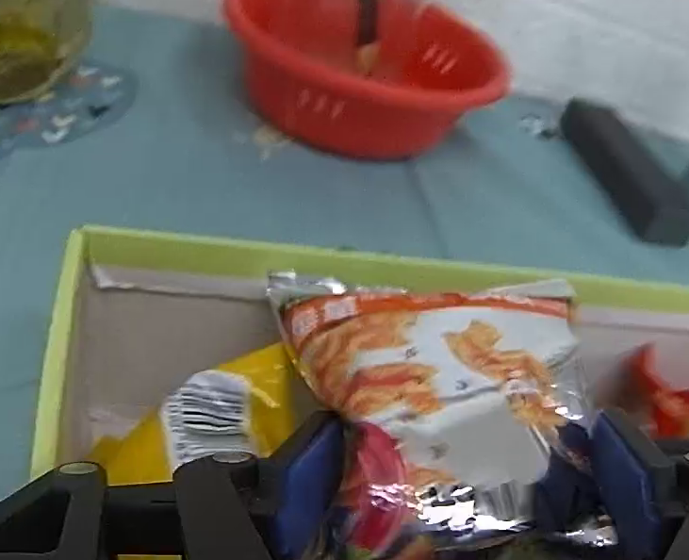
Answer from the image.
Query: At what distance from the camera does point (467, 59) appear? I need it in mm.
Result: About 466 mm.
Query: How far off is point (624, 294) from whoever took this picture? I need it in mm.
Result: About 241 mm.
Query: Compared with point (558, 364), is point (238, 120) closer to the camera?
Result: No.
Query: How far into the scene is point (662, 352), counting from the camera? I need it in mm.
Result: About 268 mm.
Query: How far into the scene is point (182, 155), counting from the camera? I need it in mm.
Result: About 384 mm.
